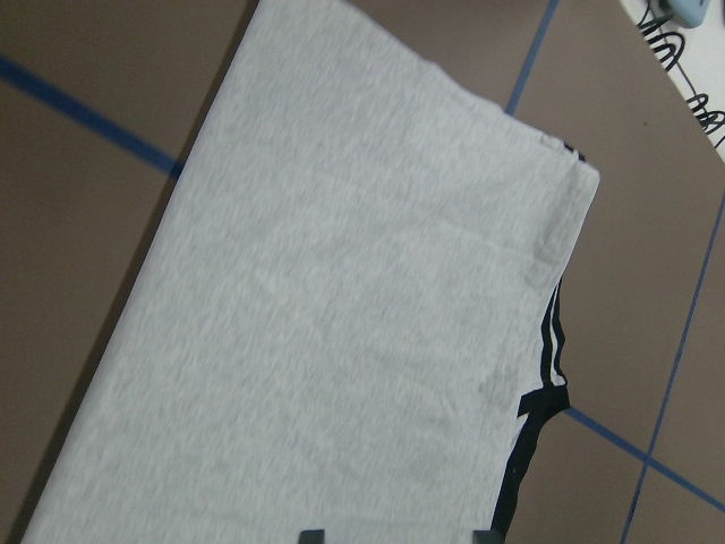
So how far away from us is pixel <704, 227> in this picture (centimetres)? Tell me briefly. The camera is 66.3 cm from pixel <704, 227>.
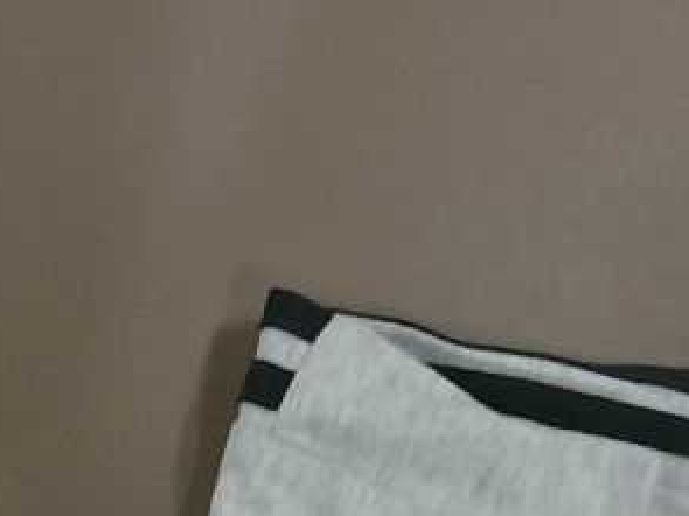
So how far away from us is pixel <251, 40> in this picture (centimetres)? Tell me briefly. The camera is 32.8 cm from pixel <251, 40>.
